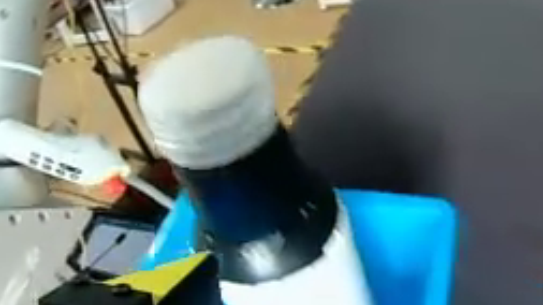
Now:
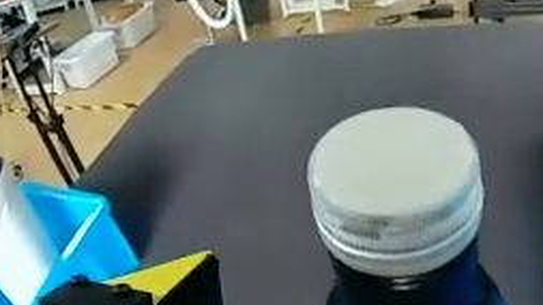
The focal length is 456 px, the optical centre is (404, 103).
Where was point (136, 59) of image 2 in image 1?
[193, 4]
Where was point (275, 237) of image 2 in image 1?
out of view
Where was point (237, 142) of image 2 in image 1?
[497, 109]
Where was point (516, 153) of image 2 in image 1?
out of view
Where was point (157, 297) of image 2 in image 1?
on the gripper
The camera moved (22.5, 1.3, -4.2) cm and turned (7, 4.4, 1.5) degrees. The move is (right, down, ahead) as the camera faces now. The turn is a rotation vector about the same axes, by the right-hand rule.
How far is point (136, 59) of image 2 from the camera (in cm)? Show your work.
In image 1: (193, 4)
Lens distortion: too large to triangulate
Depth by eye ~ 261.2 cm
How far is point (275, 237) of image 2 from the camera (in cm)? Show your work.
In image 1: out of view, so can't triangulate
Depth by eye ~ 33.7 cm
